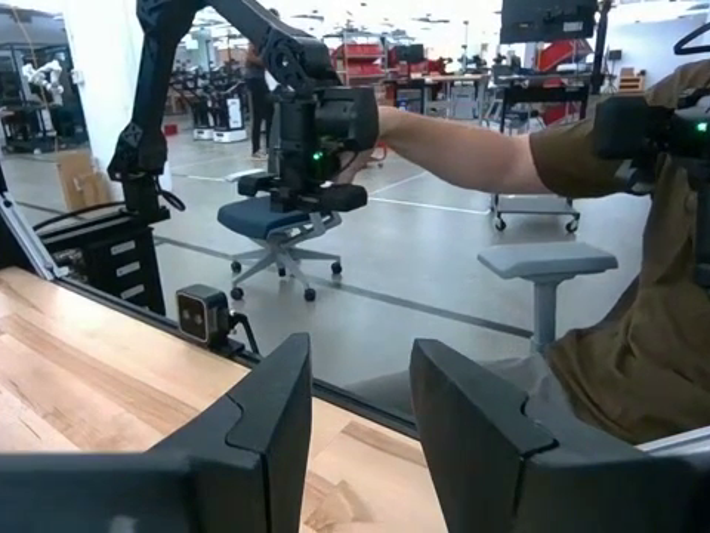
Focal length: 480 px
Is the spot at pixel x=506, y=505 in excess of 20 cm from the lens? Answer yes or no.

no

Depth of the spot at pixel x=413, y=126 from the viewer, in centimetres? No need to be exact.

59 cm

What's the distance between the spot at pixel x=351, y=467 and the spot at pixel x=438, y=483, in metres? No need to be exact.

0.24 m

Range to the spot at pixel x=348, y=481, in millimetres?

300 mm

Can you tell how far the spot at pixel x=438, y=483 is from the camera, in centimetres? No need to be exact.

9 cm

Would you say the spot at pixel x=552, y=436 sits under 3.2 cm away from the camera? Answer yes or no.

no

